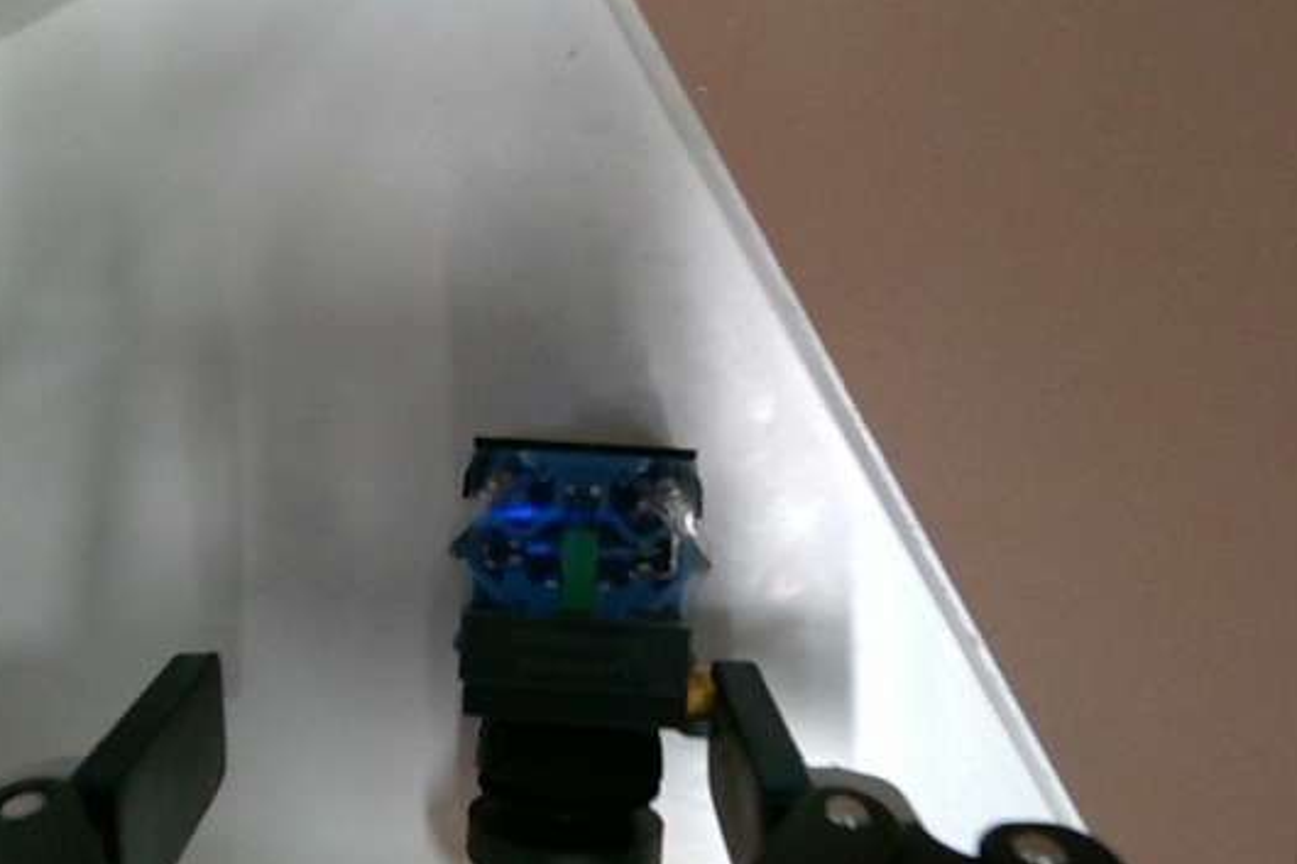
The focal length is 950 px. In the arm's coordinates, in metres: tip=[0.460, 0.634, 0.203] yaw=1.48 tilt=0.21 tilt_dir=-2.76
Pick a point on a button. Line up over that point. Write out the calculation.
Button: pixel (576, 654)
Where the gripper would land: (474, 693)
Offset right in the image: about 0.019 m
Offset up in the image: about 0.015 m
Image right, in the arm's axes = (cos(yaw), sin(yaw)) = (cos(1.48), sin(1.48)) = (0.091, 0.996)
Image up, in the arm's axes = (-sin(yaw), cos(yaw)) = (-0.996, 0.091)
Move = offset right * image right + offset up * image up = 0.019 * (0.091, 0.996) + 0.015 * (-0.996, 0.091) = (-0.013, 0.020) m
New position = tip + move = (0.460, 0.634) + (-0.013, 0.020) = (0.447, 0.654) m
Length of the move = sqrt((-0.013)^2 + 0.020^2) = 0.024 m
Lined up to begin with (within 0.02 m)? 0.024 >= 0.02, so no
